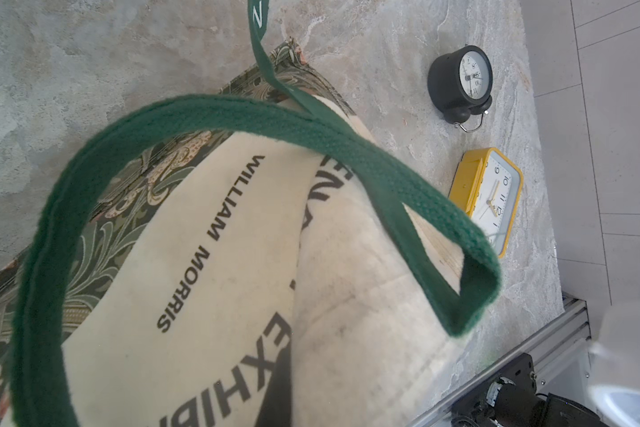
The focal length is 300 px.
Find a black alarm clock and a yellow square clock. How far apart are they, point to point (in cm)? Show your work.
Black alarm clock: at (459, 72), depth ≈ 43.0 cm
Yellow square clock: at (489, 178), depth ≈ 47.8 cm
Difference in the image plane ≈ 16.0 cm
Depth difference = 47.8 - 43.0 = 4.8 cm
Total distance = sqrt(difference in the image plane^2 + depth difference^2) = sqrt(16.0^2 + 4.8^2) = 16.7 cm
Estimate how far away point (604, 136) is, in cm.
52.9
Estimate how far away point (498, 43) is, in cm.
54.0
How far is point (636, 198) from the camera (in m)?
0.510
